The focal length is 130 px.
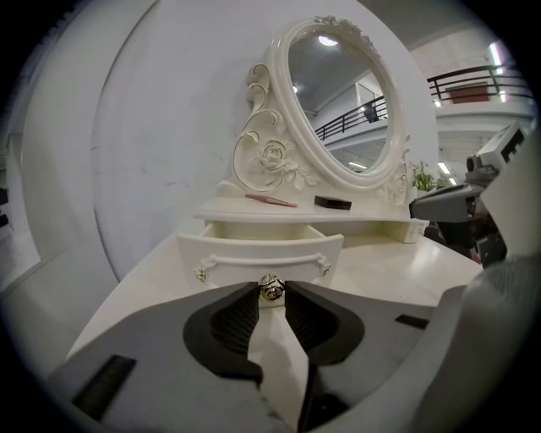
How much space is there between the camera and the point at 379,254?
250 mm

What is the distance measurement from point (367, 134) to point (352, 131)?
636 mm

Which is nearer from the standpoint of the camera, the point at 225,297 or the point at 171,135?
the point at 225,297

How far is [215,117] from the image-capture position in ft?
0.818

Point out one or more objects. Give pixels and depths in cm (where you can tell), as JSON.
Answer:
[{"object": "cream carved drawer", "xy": [245, 252], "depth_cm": 10.7}, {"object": "small silver rose-shaped knob", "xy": [270, 287]}]

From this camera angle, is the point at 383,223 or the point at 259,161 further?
the point at 383,223

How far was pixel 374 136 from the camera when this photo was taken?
8.695 feet

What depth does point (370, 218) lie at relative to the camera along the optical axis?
0.226 m

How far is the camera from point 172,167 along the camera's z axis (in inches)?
10.40

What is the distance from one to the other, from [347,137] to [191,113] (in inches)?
195.51

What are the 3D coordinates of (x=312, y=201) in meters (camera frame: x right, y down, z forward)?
(0.110, -0.038, 0.321)

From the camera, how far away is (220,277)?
0.110m

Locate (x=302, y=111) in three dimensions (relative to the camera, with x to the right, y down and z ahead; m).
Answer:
(0.073, -0.238, 0.236)

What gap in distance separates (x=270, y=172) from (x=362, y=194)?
0.298 metres

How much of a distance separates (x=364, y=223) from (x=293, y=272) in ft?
1.174

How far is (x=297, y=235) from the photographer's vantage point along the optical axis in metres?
0.200

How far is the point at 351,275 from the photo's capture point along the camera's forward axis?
0.627ft

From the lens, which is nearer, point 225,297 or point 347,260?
point 225,297
